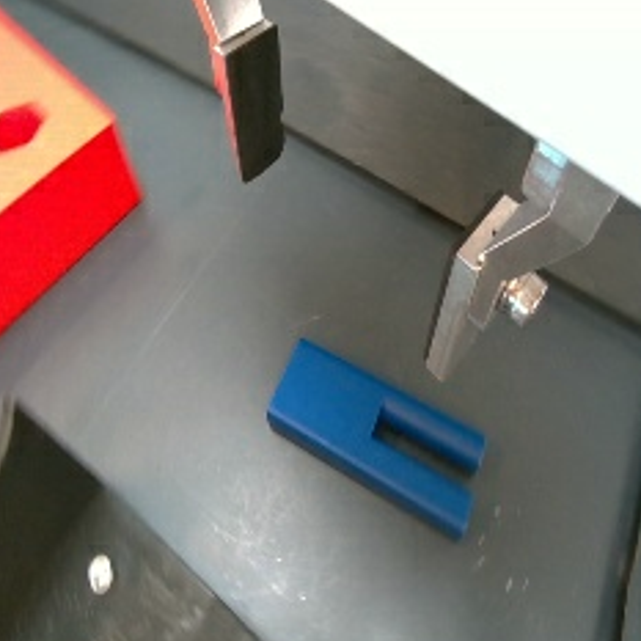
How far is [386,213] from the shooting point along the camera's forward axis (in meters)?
0.282

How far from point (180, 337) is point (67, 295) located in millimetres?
79

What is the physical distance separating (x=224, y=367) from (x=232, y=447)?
0.036m

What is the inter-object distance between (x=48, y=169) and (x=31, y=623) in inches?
6.79

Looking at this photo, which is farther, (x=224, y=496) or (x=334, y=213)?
(x=334, y=213)

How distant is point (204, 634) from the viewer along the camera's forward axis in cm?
17.3

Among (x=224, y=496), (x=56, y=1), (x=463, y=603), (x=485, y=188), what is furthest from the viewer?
(x=56, y=1)

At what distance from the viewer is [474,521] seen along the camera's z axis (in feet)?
0.656

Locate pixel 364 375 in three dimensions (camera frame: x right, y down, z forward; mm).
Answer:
(22, 21, 217)

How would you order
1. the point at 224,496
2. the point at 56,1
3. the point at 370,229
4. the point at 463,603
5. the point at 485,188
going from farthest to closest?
the point at 56,1 → the point at 370,229 → the point at 485,188 → the point at 224,496 → the point at 463,603

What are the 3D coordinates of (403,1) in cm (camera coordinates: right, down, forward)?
(1.4, -4.2, 7.5)

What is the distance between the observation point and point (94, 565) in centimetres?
18.5

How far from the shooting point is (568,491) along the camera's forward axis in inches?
8.03

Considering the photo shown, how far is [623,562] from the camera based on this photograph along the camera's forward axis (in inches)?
7.48

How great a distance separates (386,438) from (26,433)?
155mm

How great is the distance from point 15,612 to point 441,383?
0.697ft

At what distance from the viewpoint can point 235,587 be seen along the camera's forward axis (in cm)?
19.2

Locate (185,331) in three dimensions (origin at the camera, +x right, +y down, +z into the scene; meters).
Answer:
(-0.078, 0.005, 0.250)

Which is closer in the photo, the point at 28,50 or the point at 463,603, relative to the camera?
the point at 463,603

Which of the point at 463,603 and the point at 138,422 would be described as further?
the point at 138,422

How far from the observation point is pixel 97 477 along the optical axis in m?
0.204

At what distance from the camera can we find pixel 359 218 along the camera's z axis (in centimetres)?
28.1

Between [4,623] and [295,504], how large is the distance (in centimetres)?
12.7
